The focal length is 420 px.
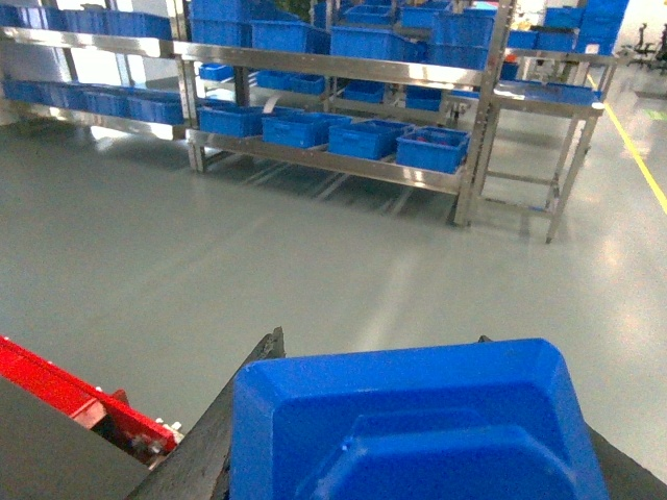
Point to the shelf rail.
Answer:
(334, 160)

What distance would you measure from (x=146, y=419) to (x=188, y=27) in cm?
290.6

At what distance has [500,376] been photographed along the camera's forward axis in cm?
6.0

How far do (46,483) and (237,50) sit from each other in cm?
257.4

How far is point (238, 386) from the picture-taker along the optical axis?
0.065 m

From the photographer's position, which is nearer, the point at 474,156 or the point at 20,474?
the point at 20,474

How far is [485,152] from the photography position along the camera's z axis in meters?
2.381

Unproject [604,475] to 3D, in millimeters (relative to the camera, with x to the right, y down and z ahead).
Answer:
(41, 33, 65)

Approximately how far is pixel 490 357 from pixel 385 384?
17mm

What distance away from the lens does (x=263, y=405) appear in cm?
6.1

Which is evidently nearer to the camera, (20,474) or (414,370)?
(414,370)

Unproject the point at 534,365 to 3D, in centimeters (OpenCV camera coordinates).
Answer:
(2.8, 1.5, 6.2)

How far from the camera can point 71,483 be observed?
374mm

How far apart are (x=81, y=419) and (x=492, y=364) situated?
0.495 metres

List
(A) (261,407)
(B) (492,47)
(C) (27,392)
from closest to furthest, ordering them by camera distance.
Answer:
(A) (261,407) → (C) (27,392) → (B) (492,47)

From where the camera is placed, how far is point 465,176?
2465 millimetres

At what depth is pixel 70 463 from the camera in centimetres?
38.9

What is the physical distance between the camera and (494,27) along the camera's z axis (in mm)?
2047
